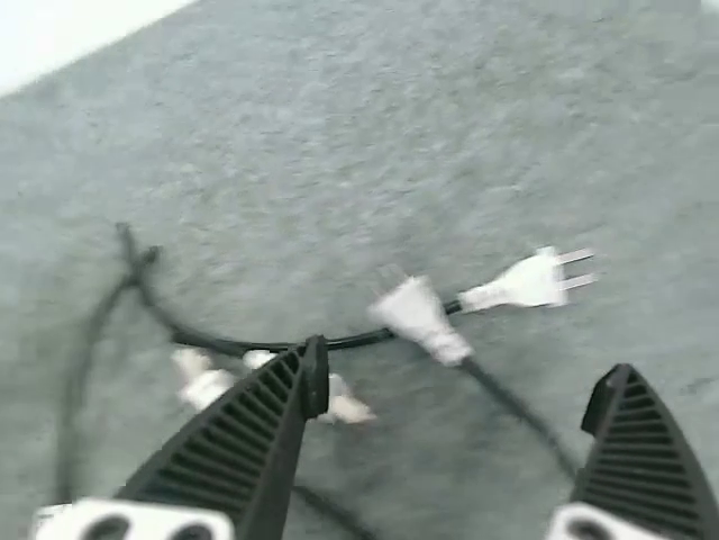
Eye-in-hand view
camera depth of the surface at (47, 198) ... 10.8 inches
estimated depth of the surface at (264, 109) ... 11.6 inches
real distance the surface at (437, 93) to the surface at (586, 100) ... 3.1 inches
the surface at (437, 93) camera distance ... 11.2 inches
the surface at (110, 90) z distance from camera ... 12.8 inches
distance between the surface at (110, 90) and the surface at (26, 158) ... 2.6 inches
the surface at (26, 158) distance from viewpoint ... 11.7 inches
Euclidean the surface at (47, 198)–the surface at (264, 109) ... 5.0 inches
